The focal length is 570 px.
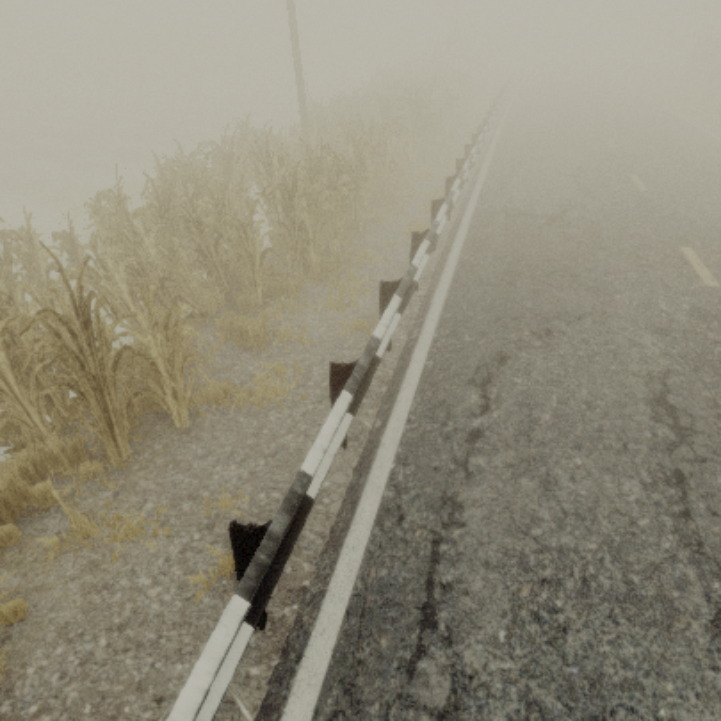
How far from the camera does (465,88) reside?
30.4m

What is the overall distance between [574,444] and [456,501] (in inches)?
51.3

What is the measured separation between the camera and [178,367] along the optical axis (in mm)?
5446

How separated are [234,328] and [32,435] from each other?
2.60 meters

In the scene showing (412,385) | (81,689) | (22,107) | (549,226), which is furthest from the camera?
(22,107)

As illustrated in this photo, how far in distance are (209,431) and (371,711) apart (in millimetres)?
3285

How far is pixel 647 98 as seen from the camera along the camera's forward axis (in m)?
32.0

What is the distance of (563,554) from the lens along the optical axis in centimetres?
397

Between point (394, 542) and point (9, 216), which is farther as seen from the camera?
point (9, 216)

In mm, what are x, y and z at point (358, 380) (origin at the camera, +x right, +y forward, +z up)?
(-21, 4660, -170)

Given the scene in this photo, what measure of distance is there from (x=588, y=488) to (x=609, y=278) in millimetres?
4809

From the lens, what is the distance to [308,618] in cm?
365

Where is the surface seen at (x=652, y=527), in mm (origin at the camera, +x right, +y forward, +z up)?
(2096, 4149, -1214)

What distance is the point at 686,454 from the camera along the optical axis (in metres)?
4.86

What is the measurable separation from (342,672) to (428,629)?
587 mm

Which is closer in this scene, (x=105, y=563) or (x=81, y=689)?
(x=81, y=689)

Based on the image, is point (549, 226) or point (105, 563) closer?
point (105, 563)

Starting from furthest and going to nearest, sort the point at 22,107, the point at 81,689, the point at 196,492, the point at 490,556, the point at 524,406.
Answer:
the point at 22,107, the point at 524,406, the point at 196,492, the point at 490,556, the point at 81,689

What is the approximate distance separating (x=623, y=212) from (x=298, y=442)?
9.08 metres

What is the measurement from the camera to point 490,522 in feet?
14.0

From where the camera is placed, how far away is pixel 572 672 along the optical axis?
3220 millimetres

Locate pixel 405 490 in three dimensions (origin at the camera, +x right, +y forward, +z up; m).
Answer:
(0.36, 4.64, -1.07)

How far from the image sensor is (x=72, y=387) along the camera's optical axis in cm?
471
